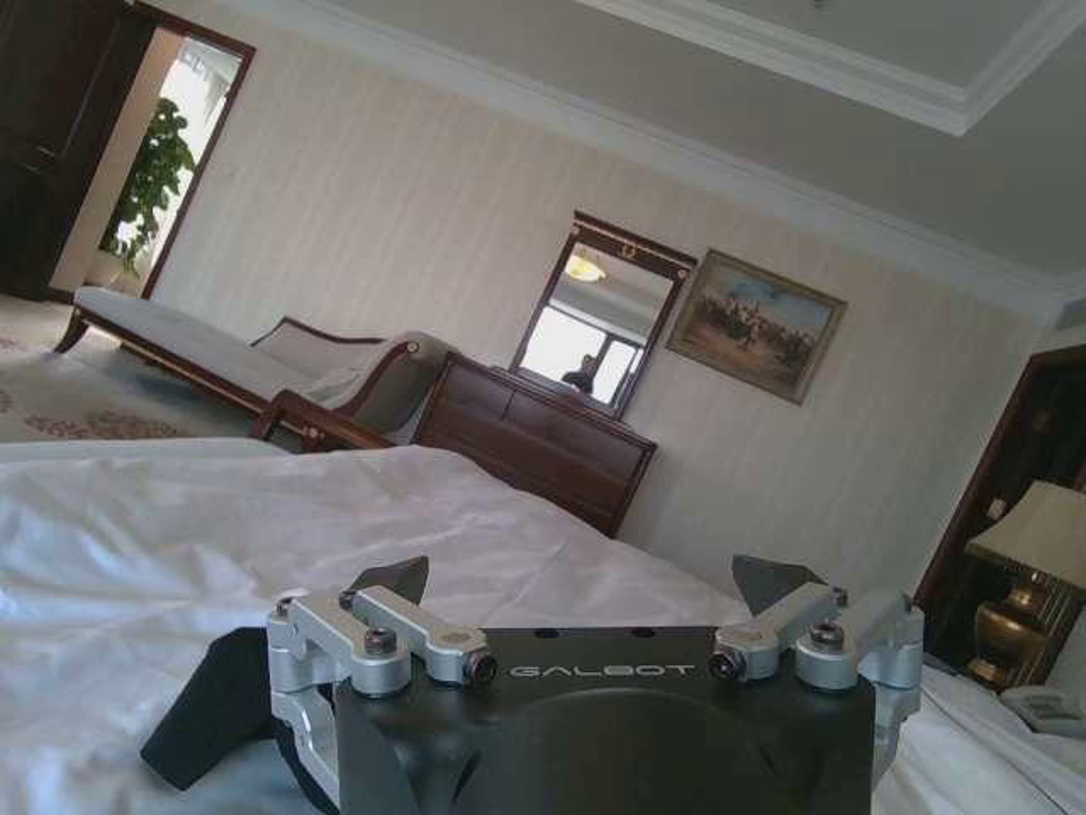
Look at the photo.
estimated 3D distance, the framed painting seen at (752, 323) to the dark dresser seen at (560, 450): 1.3 metres.
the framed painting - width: 0.8 metres.
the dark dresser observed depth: 3.3 metres.
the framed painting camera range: 3.6 metres.
